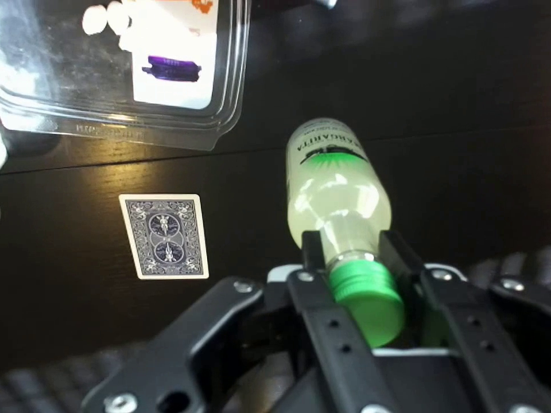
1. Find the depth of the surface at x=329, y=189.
18.9 cm
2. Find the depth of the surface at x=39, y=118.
29.5 cm
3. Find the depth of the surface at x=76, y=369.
45.3 cm
